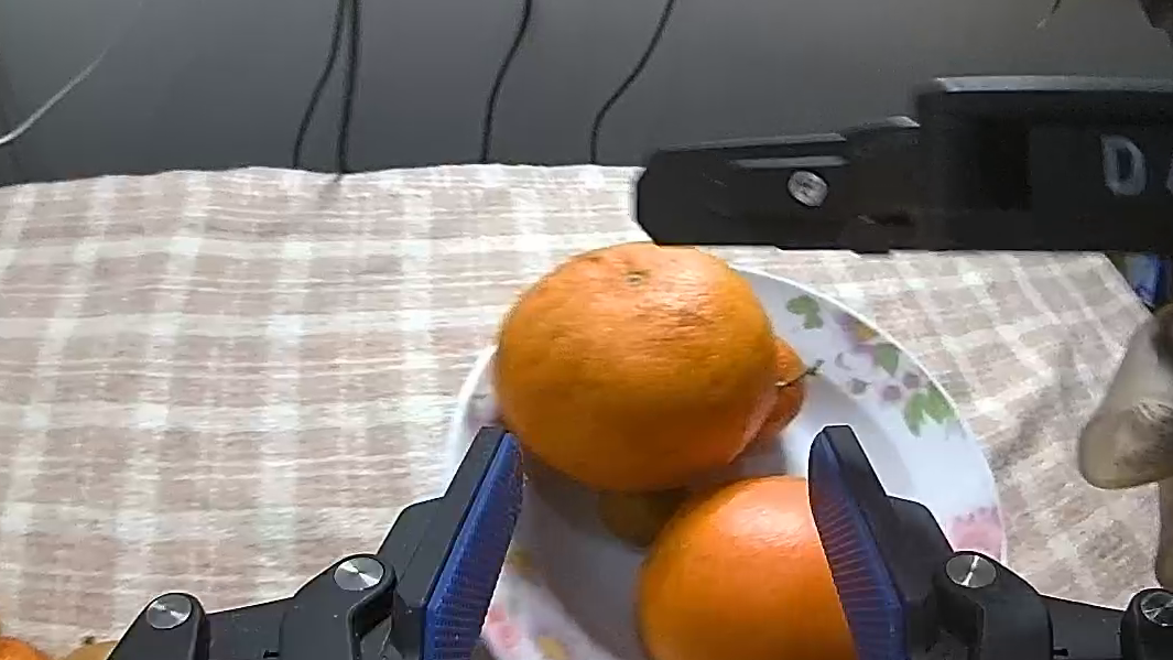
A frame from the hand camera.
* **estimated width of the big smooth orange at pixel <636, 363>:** 7.1 cm.
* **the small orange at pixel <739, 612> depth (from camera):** 13.2 cm.
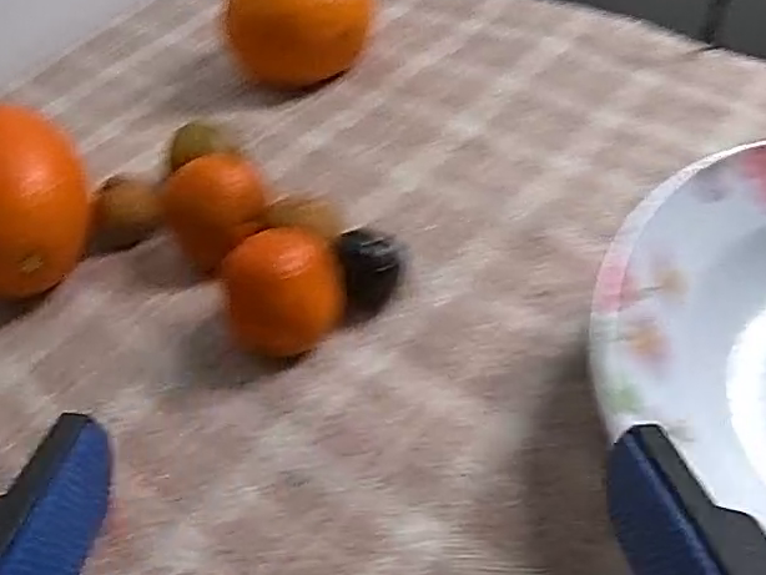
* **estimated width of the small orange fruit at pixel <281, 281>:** 3.5 cm.
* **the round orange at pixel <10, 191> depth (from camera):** 24.1 cm.
